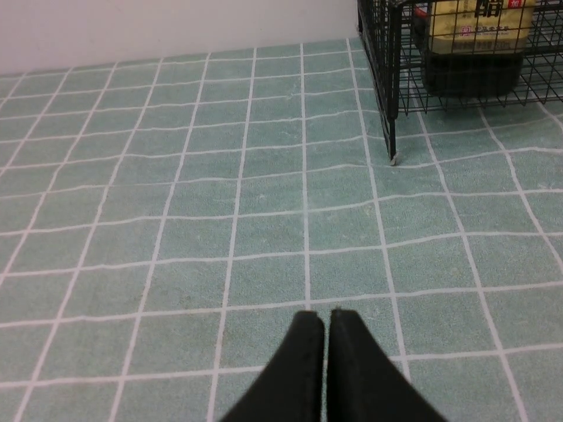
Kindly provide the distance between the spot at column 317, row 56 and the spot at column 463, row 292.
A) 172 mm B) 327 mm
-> B
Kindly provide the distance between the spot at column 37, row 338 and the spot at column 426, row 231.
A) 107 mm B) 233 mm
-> B
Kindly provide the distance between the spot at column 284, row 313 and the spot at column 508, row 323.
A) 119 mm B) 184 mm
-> A
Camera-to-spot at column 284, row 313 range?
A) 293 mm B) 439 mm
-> A
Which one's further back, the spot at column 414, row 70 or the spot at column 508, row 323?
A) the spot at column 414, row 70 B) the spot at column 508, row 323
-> A
